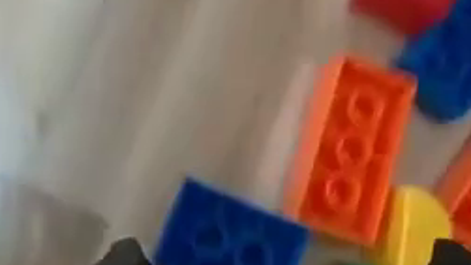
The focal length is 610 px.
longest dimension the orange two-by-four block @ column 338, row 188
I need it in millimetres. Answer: That's around 64 mm.
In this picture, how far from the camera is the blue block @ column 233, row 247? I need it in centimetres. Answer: Somewhere near 20.2 cm.
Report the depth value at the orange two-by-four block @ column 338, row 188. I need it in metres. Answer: Estimated at 0.217 m.
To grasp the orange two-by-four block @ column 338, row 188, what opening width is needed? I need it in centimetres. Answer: It's about 3.5 cm across.
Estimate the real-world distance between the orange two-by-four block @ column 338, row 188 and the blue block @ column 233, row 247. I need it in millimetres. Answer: Somewhere around 45 mm.
